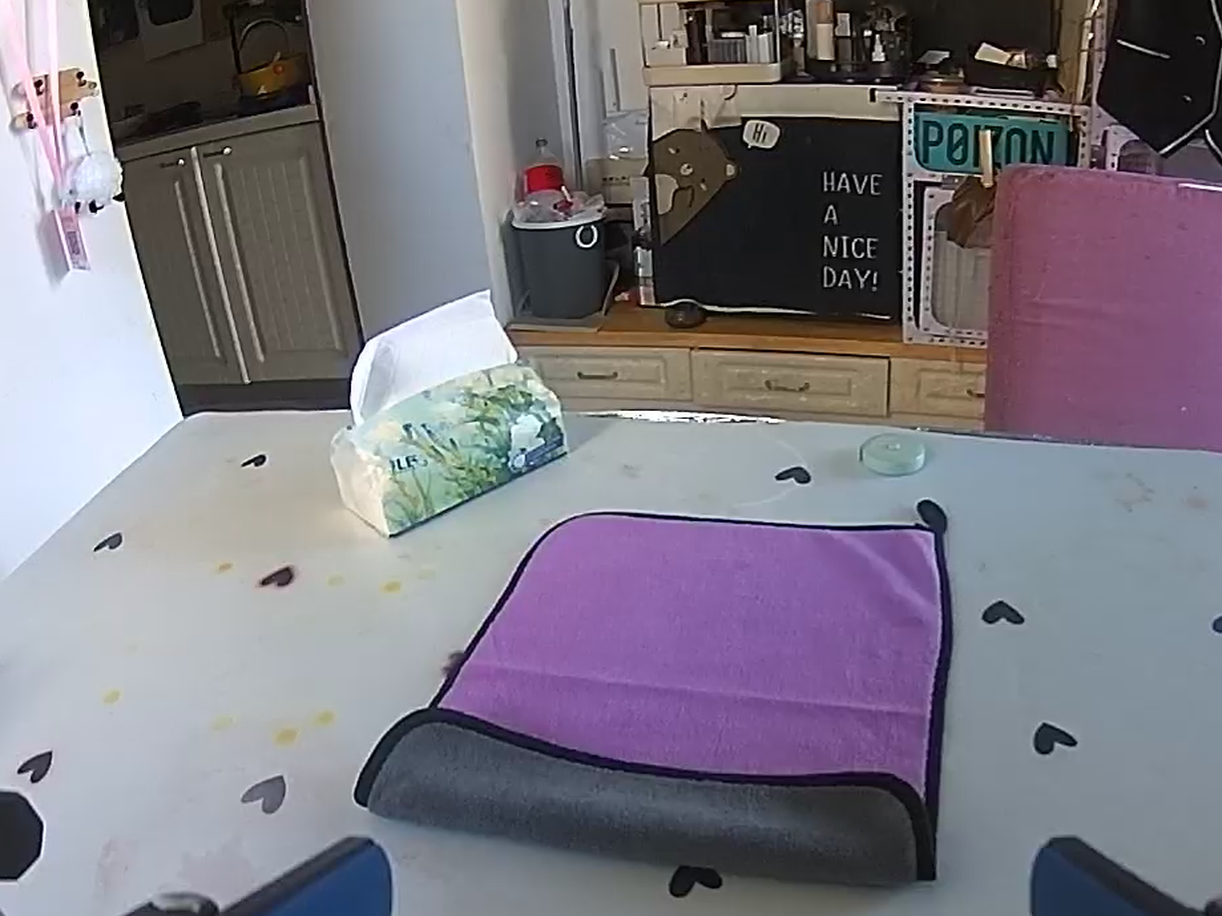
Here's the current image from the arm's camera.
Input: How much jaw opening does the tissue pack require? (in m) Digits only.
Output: 0.094
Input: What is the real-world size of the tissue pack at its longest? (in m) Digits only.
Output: 0.187
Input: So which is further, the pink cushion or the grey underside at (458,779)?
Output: pink cushion
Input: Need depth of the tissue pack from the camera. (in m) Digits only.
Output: 0.743
